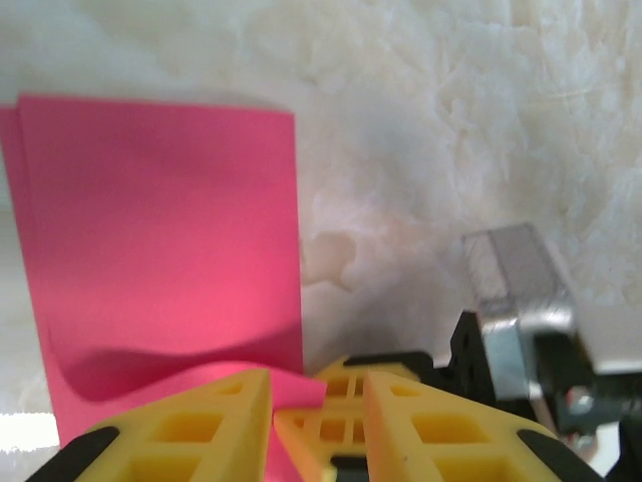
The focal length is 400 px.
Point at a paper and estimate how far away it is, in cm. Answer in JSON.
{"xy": [154, 210], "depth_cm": 13.7}
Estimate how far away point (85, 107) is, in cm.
12.2
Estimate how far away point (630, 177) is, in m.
0.353
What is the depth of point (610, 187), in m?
0.334
